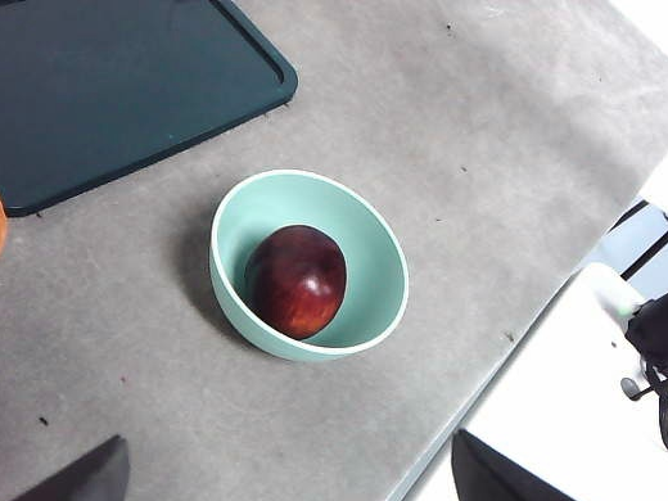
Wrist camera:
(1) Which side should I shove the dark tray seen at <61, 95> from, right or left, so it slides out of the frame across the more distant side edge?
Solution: Left.
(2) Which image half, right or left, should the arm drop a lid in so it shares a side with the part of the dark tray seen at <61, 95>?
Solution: Left.
